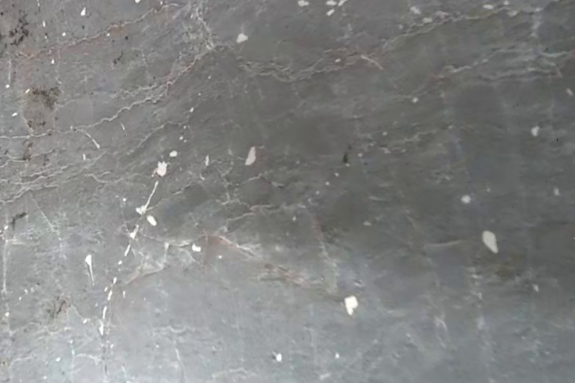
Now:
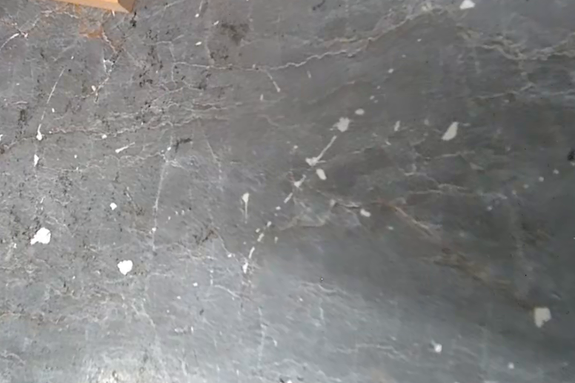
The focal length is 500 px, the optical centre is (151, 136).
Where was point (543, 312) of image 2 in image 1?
[351, 301]
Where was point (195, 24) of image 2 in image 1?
[8, 95]
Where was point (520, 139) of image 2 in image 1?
[306, 152]
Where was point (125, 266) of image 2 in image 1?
out of view
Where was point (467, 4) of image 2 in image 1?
[242, 37]
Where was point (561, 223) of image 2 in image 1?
[349, 218]
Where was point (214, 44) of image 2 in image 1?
[30, 113]
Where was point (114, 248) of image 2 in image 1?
out of view
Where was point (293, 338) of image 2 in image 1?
out of view
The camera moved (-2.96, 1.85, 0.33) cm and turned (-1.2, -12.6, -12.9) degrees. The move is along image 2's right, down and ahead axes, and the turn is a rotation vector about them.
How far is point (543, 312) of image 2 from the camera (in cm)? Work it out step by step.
Match in image 1: (351, 301)
Lens distortion: small, but non-square pixels can throw off triangulation
Depth ≈ 16.0 cm
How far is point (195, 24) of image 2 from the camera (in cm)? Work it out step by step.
Match in image 1: (8, 95)
Lens distortion: small, but non-square pixels can throw off triangulation
Depth ≈ 23.7 cm
